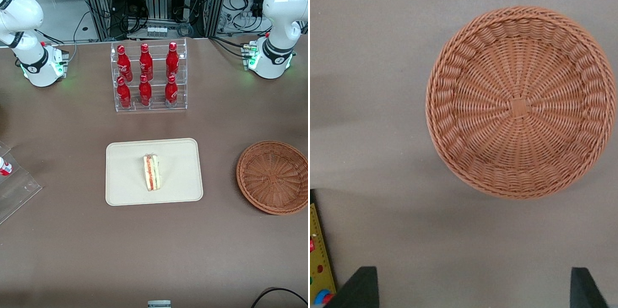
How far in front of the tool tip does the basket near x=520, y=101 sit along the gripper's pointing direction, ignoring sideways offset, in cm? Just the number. 39.6
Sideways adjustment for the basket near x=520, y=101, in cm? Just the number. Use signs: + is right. 4.6
